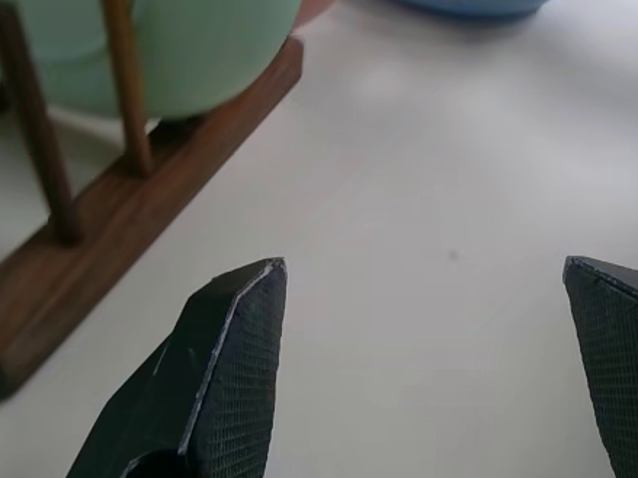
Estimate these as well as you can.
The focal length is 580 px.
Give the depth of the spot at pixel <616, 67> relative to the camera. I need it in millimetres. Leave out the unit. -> 362
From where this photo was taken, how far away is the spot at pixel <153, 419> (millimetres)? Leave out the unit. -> 64
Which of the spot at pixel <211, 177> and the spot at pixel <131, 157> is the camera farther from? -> spot at pixel <211, 177>
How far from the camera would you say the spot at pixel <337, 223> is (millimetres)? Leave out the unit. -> 236
